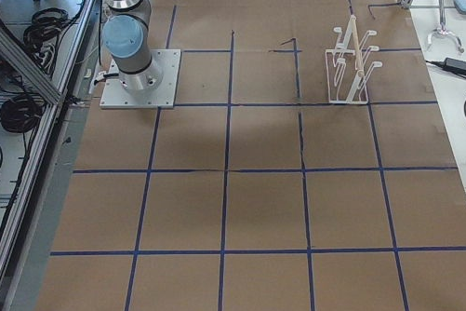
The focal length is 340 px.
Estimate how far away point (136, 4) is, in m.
1.075
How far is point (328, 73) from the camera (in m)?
1.235
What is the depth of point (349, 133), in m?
1.121
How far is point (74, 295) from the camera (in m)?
0.891
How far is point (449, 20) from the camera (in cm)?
146.0
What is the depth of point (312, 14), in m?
1.395
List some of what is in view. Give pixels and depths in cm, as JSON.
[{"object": "black power adapter", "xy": [451, 63], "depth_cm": 132.9}, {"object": "metal grabber tool", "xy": [443, 30], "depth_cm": 143.2}, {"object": "white wire cup rack", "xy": [350, 68], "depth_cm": 123.7}]
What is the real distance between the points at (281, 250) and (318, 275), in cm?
11.6
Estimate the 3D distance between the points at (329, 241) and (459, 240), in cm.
36.0
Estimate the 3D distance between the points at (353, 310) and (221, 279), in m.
0.347
